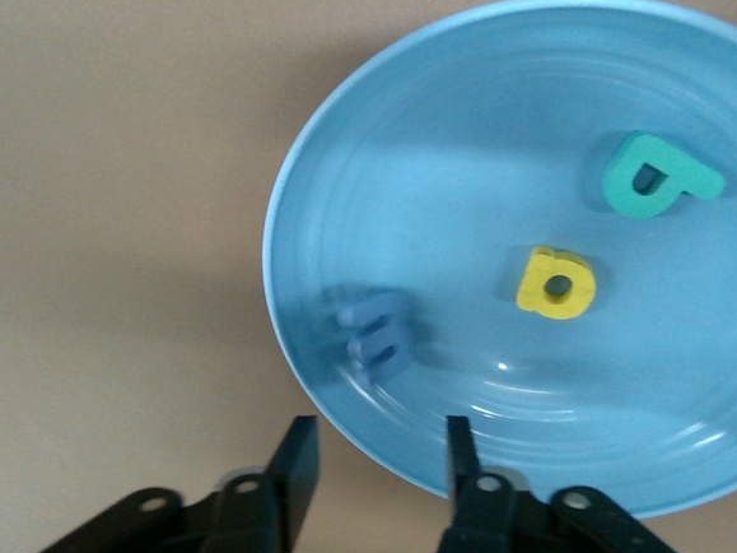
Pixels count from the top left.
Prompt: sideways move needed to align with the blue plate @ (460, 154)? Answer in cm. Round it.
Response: right: 3 cm

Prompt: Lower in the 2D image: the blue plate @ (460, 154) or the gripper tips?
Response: the gripper tips

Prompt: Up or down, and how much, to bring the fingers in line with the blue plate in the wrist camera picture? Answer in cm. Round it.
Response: up: 10 cm

